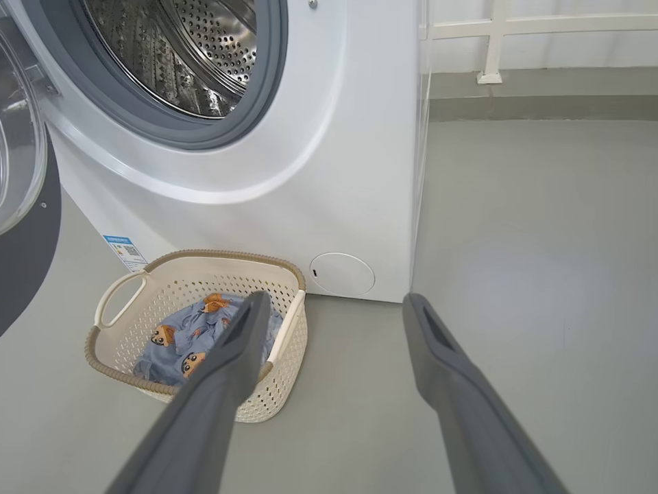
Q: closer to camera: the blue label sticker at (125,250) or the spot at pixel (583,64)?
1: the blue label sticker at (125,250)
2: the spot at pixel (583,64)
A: 1
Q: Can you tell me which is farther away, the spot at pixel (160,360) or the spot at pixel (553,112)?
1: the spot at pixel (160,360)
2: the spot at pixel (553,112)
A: 2
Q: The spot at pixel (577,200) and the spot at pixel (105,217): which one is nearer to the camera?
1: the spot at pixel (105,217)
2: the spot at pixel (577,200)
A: 1
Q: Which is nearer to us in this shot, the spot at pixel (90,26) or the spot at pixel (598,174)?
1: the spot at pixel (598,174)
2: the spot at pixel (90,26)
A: 2
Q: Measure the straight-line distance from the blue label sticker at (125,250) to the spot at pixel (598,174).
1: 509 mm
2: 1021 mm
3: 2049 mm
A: 2
